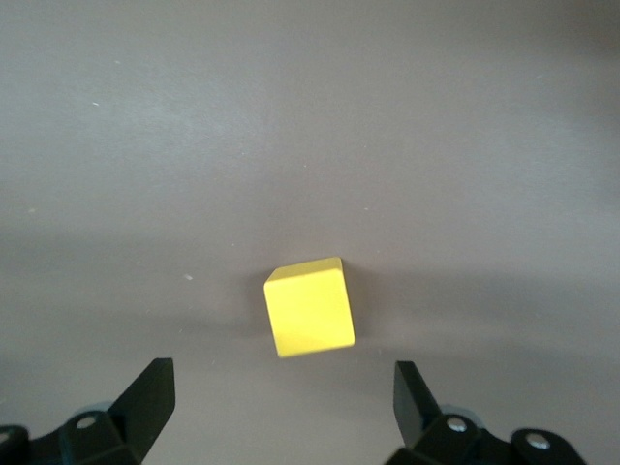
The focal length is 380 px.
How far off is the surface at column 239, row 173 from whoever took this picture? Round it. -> Around 27cm.
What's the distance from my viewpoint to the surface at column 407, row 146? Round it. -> Around 26cm.
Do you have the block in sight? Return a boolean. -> True
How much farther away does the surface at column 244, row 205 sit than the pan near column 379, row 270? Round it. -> I can't find the pan in this picture.
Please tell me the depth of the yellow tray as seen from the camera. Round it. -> I don't see any yellow tray in this image.
